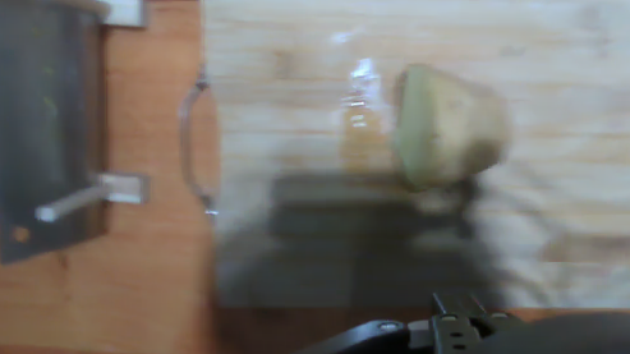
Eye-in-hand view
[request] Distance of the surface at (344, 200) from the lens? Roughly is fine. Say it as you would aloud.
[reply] Forty-two centimetres.
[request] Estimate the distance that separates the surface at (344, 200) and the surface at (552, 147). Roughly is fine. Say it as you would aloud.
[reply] Sixteen centimetres.
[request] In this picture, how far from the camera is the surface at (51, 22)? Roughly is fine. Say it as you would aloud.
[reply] Thirty-seven centimetres.
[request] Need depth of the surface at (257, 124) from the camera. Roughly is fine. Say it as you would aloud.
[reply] Forty-one centimetres.
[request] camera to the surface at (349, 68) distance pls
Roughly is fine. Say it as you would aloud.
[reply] Forty-one centimetres.
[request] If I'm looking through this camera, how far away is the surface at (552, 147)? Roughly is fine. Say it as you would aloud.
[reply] Forty-one centimetres.
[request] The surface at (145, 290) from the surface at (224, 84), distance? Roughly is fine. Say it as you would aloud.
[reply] Seventeen centimetres.
